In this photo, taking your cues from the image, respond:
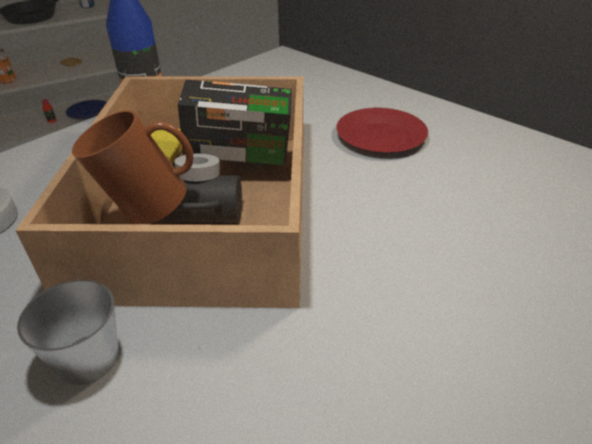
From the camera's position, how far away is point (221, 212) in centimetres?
66.8

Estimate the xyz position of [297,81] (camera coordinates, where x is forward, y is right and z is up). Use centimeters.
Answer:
(80.3, 0.2, 23.2)

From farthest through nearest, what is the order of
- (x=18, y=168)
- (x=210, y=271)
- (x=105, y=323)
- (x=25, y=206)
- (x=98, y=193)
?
(x=18, y=168), (x=25, y=206), (x=98, y=193), (x=210, y=271), (x=105, y=323)

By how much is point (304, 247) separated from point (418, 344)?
0.203 m

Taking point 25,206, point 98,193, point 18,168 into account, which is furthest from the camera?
point 18,168

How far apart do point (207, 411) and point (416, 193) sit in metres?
0.454

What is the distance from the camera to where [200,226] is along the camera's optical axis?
0.518 m

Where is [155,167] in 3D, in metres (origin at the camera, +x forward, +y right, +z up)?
(0.581, -0.168, 0.065)

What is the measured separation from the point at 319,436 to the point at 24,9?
8.240 feet

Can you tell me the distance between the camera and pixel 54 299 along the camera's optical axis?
51.4cm

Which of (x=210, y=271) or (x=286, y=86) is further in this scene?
(x=286, y=86)

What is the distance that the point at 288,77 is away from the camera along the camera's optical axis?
0.815 m

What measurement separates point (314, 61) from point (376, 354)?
84.2cm

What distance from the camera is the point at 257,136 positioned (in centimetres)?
71.1

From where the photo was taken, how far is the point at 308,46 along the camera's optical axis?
47.29 inches

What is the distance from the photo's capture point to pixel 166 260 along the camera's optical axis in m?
0.539

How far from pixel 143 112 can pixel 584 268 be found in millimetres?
723

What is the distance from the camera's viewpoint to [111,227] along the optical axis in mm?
518

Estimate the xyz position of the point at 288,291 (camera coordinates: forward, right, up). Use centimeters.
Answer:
(56.7, -0.9, -8.1)

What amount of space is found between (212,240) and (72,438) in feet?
0.757

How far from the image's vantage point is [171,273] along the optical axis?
55.2 centimetres

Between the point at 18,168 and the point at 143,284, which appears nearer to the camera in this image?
the point at 143,284

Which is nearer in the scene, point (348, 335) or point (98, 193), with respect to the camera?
point (348, 335)
